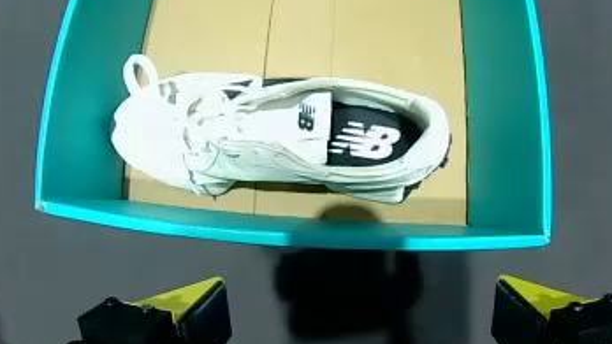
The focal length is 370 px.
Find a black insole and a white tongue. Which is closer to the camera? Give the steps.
Black insole: pixel (366, 137), depth ≈ 30.7 cm
White tongue: pixel (301, 125), depth ≈ 25.4 cm
Comparison: 25.4 < 30.7
Answer: white tongue
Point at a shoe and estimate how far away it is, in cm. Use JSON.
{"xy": [203, 132], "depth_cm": 25.9}
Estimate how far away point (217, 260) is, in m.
0.332
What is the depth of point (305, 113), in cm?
25.6
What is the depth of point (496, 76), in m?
0.312
